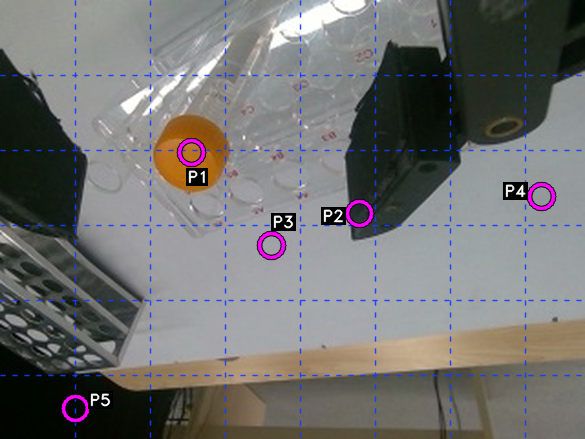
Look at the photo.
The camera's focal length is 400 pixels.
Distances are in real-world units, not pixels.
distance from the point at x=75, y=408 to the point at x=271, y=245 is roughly 113 cm
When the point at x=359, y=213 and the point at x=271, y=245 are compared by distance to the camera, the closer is the point at x=359, y=213.
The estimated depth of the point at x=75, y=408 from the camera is 110 cm.
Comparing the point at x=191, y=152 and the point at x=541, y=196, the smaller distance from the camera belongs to the point at x=191, y=152.
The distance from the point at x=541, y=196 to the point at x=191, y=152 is 23 cm.
